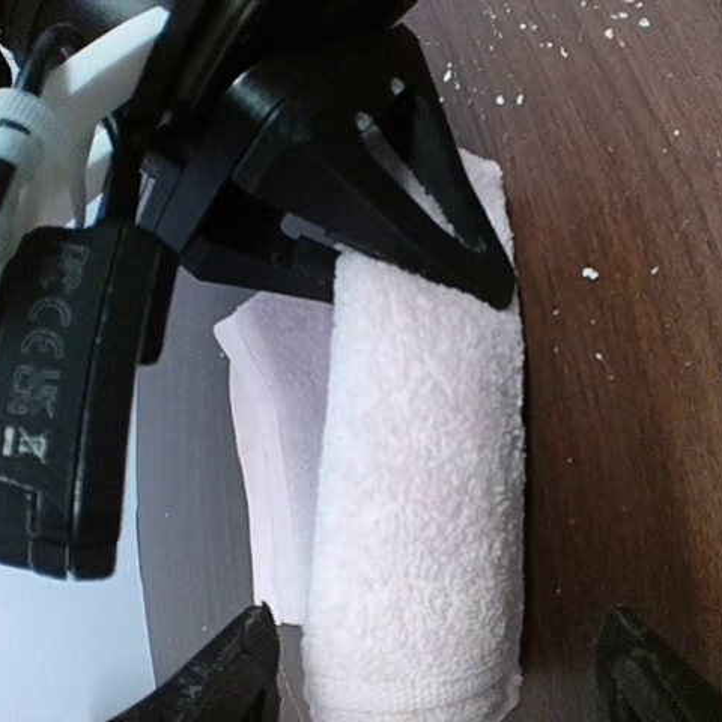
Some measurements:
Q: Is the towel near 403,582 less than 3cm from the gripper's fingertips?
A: yes
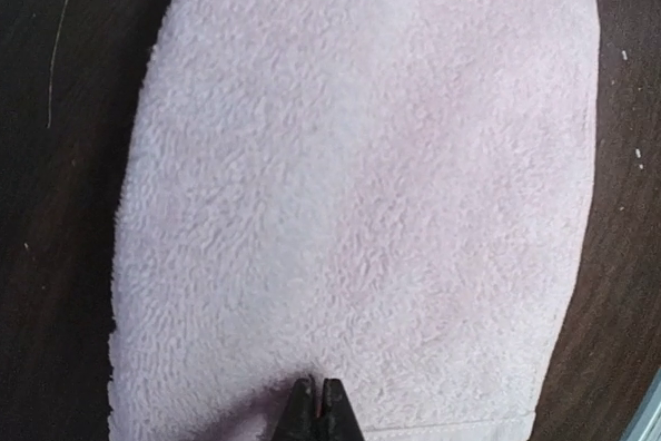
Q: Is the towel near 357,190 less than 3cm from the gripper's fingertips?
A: no
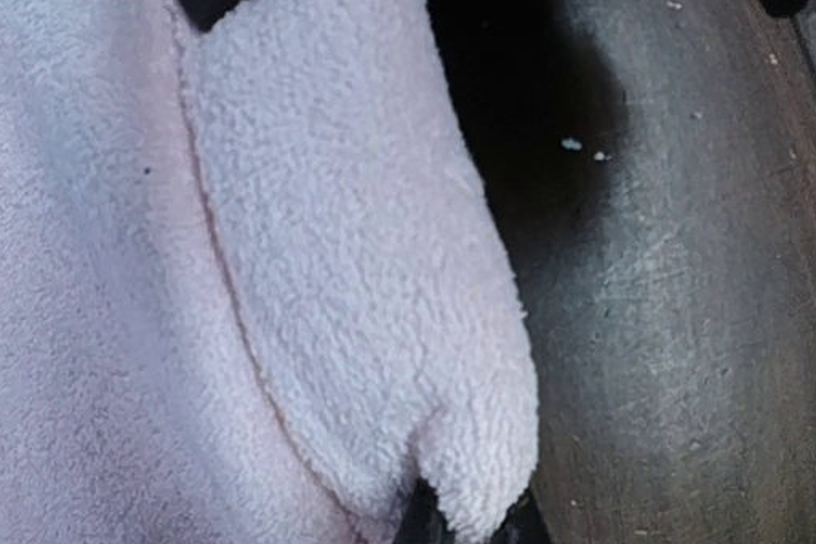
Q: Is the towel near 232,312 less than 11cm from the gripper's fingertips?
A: yes
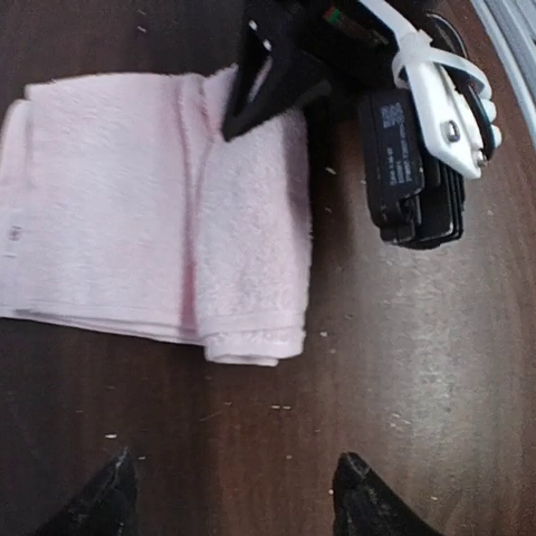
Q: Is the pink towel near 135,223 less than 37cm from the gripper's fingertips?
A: yes
